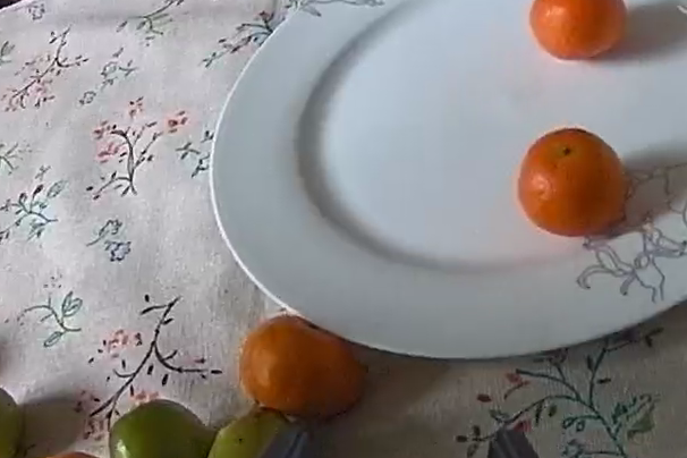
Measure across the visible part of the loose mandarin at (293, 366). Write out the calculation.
Real size ~ 3.4 cm
Opposite edges: (241, 350), (363, 389)
Size in pixels = sqrt((363 - 241)**2 + (389 - 350)**2) = 128 px
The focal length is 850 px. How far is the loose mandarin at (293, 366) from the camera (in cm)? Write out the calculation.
Depth = focal length * real size / size in pixels = 850 * 3.4 / 128 = 22.6 cm
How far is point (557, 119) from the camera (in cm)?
26.7
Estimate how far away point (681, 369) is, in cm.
20.8
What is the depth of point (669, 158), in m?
0.243
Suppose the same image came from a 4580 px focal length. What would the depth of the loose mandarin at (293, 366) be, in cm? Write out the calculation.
Depth = focal length * real size / size in pixels = 4580 * 3.4 / 128 = 121.7 cm
